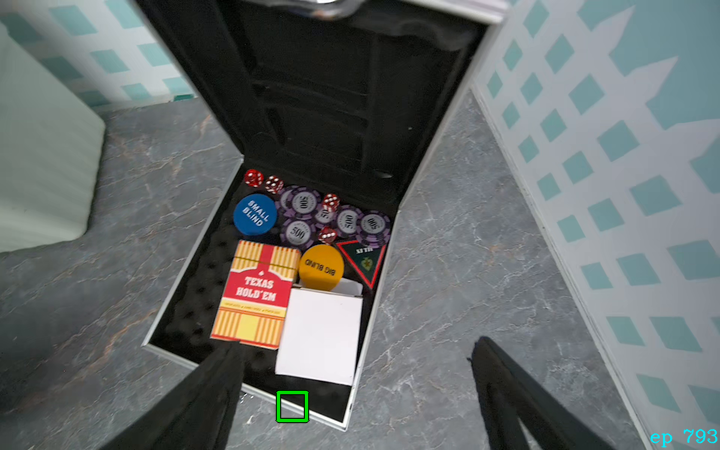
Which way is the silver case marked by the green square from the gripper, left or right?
left
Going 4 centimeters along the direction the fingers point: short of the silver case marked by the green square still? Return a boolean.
true
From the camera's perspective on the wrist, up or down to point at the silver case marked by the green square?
down
